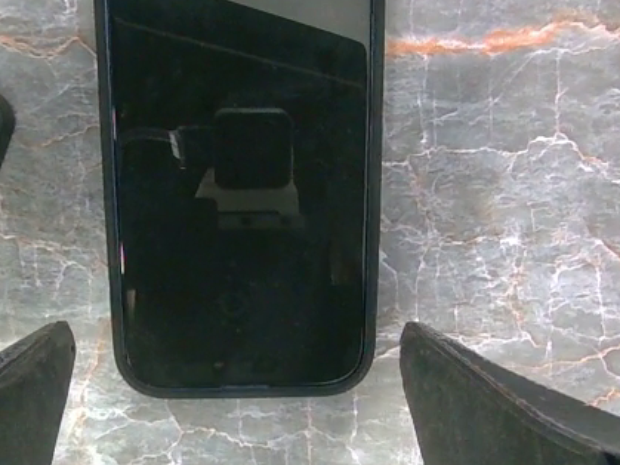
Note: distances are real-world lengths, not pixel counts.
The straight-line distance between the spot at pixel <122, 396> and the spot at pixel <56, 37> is 10.8 cm.
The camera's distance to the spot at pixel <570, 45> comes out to 17.4 cm.
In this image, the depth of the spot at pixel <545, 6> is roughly 17.2 cm.
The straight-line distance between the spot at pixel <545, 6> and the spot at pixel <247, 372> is 13.3 cm.
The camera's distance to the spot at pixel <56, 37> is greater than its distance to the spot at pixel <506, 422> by 6.3 cm.
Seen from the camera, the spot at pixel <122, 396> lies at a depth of 17.3 cm.
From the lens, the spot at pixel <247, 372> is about 16.7 cm away.
